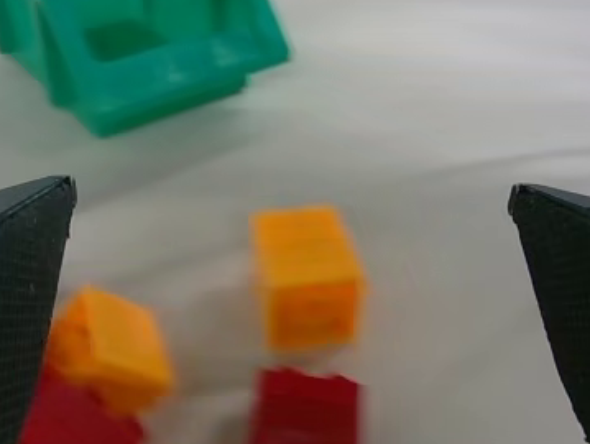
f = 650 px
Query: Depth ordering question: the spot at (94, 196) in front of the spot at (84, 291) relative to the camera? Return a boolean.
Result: false
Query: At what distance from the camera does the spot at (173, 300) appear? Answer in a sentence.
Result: The depth of the spot at (173, 300) is 22.8 cm.
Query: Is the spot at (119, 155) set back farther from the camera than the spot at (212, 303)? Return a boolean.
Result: true
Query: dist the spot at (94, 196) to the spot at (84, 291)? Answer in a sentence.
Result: The vector from the spot at (94, 196) to the spot at (84, 291) has a length of 9.2 cm.
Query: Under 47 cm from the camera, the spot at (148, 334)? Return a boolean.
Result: true
